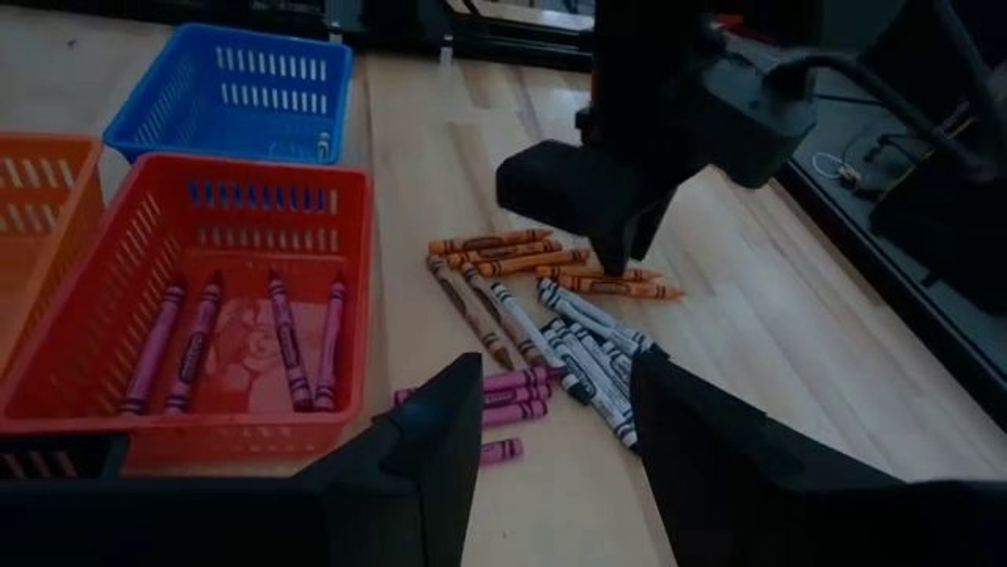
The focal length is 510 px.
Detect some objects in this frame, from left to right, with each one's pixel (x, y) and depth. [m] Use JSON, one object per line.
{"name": "orange plastic basket", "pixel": [51, 196], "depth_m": 0.258}
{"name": "purple crayon", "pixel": [136, 399], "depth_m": 0.216}
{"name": "purple crayon", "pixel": [178, 399], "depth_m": 0.221}
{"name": "orange plastic basket", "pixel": [192, 216], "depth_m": 0.272}
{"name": "blue plastic basket", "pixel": [210, 90], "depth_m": 0.367}
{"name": "purple crayon", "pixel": [296, 375], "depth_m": 0.238}
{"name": "purple crayon", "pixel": [324, 394], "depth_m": 0.237}
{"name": "brown crayon", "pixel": [438, 266], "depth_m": 0.312}
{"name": "brown crayon", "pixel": [477, 284], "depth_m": 0.311}
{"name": "purple crayon", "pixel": [494, 399], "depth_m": 0.257}
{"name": "purple crayon", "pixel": [512, 448], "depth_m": 0.243}
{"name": "purple crayon", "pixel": [515, 413], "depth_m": 0.255}
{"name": "purple crayon", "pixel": [532, 377], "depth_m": 0.267}

